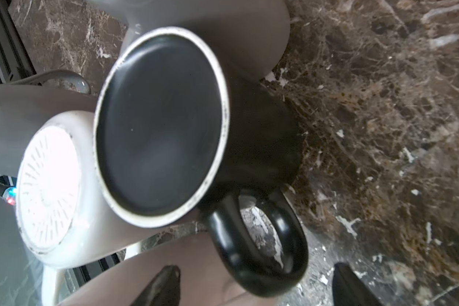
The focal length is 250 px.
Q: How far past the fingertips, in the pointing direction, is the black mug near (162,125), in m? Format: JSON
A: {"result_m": 0.033}
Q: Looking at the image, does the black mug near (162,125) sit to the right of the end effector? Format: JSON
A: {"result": false}
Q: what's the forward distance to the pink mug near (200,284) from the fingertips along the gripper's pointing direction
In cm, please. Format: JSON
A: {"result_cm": 3.2}
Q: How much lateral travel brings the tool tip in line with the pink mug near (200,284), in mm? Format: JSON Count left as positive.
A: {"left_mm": 31}
